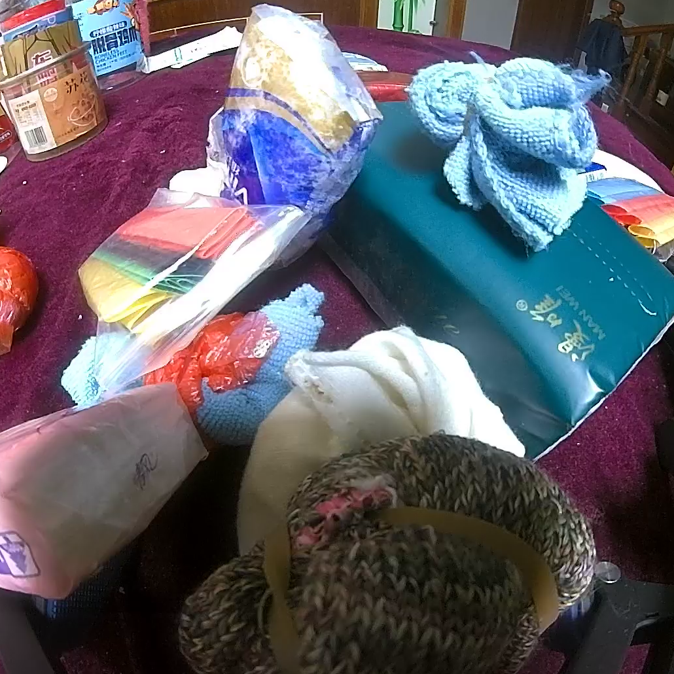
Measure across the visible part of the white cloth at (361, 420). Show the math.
Physical span ~ 5.3 cm
Edges: (248, 461), (477, 380)
Apparent span = sqrt((477 - 248)**2 + (461 - 380)**2) = 243 px
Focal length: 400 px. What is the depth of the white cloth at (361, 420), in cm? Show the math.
Depth = focal length * physical span / apparent span = 400 * 5.3 / 243 = 8.7 cm
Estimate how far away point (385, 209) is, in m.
0.104
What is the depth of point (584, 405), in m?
0.072
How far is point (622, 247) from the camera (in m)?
0.095
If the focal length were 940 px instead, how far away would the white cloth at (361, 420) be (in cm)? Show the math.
Depth = focal length * physical span / apparent span = 940 * 5.3 / 243 = 20.5 cm
